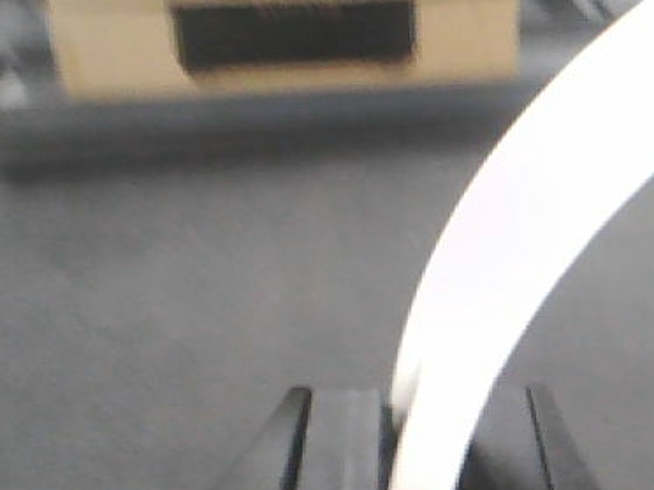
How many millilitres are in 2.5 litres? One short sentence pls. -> There are 2500 millilitres in 2.5 litres.
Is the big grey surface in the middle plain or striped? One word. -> Plain
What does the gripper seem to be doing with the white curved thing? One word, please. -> Holding
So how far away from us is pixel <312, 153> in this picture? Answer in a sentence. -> The camera is 890 mm from pixel <312, 153>.
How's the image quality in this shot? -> Blurry, with the white part overexposed
